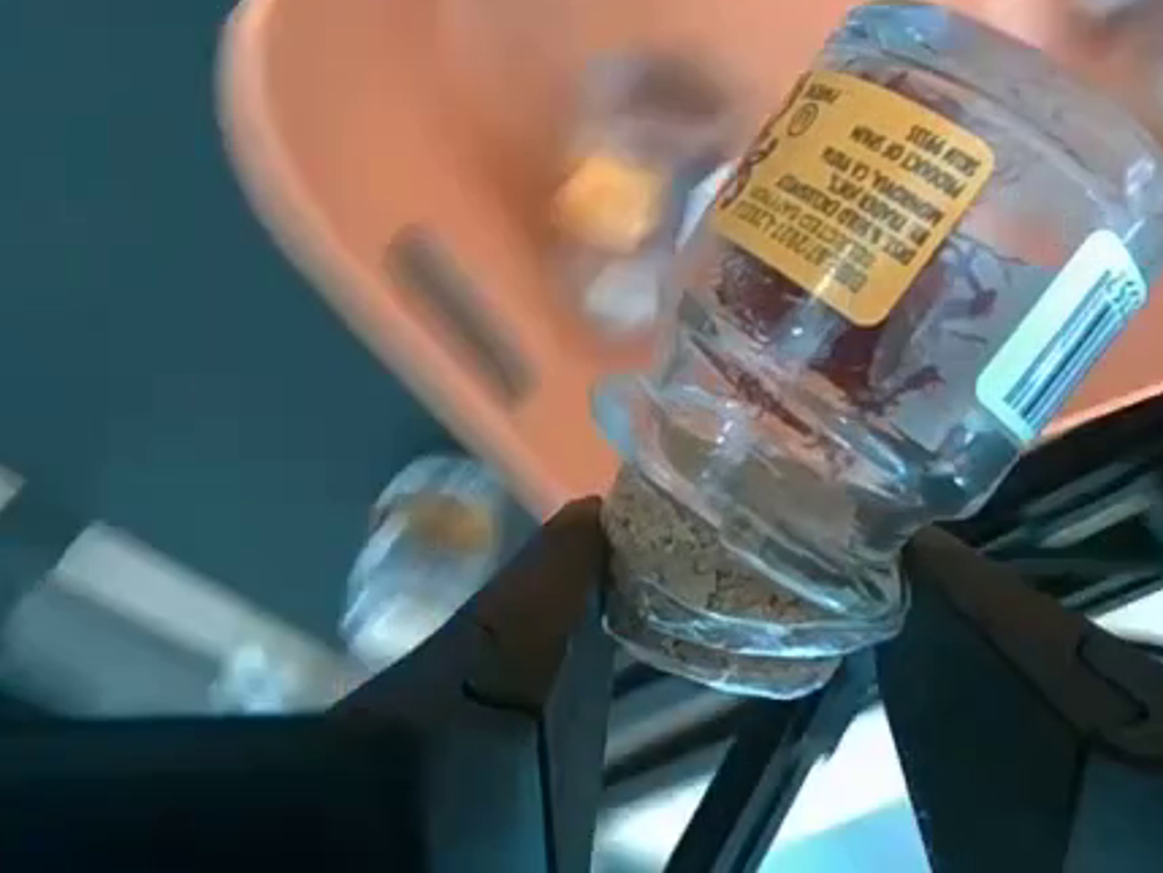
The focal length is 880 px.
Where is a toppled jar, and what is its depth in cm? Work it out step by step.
Pixel: (939, 237)
Edge pixels: (632, 648), (1059, 71)
Size in the image = sqrt((1059 - 632)**2 + (648 - 71)**2) = 718 px
True size ~ 7.0 cm
Depth = focal length * true size / size in the image = 880 * 7.0 / 718 = 8.6 cm
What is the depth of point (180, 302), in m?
0.249
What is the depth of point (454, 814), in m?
0.042
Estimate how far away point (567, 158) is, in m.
0.217
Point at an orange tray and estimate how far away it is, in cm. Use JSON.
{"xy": [416, 31], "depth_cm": 18.8}
